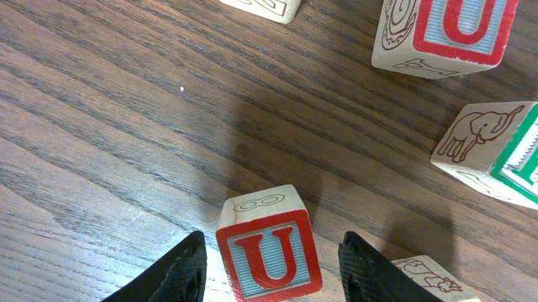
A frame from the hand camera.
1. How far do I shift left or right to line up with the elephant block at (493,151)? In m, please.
Just about 0.076 m to the right.
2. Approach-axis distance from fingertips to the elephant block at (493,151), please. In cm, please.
Something like 1.1 cm.
